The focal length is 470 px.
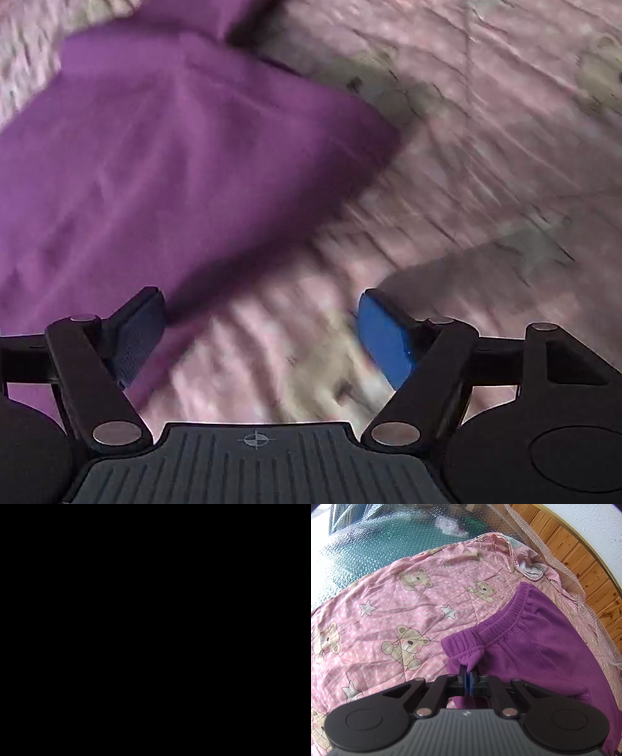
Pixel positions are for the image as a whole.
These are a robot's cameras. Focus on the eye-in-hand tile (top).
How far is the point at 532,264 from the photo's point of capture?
15.5 cm

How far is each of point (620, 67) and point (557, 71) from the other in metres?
0.032

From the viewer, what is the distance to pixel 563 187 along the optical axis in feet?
0.522

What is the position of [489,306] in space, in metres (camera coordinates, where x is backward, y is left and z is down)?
(-0.156, -0.062, 0.020)

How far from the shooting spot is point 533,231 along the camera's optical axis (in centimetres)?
15.9

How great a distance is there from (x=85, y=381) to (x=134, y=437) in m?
0.018

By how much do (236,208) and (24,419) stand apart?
0.141 metres

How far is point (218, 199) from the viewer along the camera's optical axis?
195mm

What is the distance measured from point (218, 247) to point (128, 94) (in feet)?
0.419

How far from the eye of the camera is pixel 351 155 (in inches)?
7.31

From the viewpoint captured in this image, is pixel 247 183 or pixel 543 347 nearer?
pixel 543 347

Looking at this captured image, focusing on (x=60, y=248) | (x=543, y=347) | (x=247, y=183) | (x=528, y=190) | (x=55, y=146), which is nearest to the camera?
(x=543, y=347)

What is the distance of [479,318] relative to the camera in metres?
0.156

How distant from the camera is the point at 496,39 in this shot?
0.191 m

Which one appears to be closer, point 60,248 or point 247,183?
point 247,183

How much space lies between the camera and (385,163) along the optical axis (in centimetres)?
18.8

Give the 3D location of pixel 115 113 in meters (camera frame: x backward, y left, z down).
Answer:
(-0.247, 0.112, -0.079)
